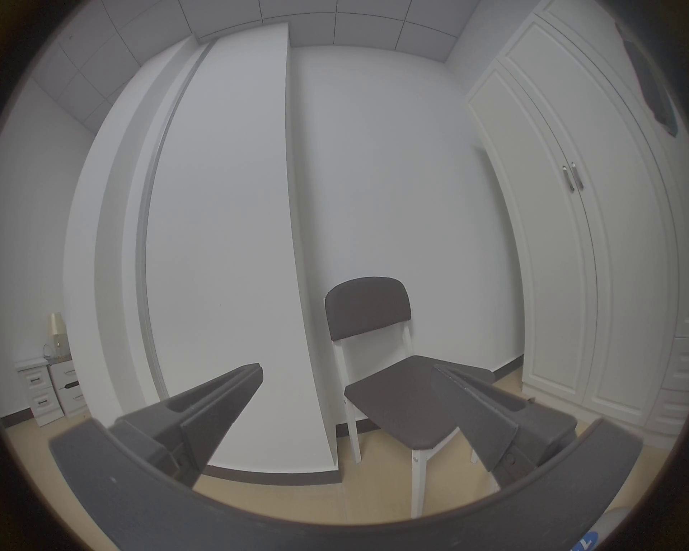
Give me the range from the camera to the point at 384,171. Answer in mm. It's roughly 892 millimeters from the lens.
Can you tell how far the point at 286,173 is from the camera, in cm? 56.1 centimeters, roughly.
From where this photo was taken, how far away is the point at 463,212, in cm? Approximately 93.1 centimeters.
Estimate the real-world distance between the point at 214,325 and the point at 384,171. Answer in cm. roughly 102.3 centimeters
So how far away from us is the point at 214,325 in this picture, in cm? It's about 50.8 centimeters away.
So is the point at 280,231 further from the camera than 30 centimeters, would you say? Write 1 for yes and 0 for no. 1
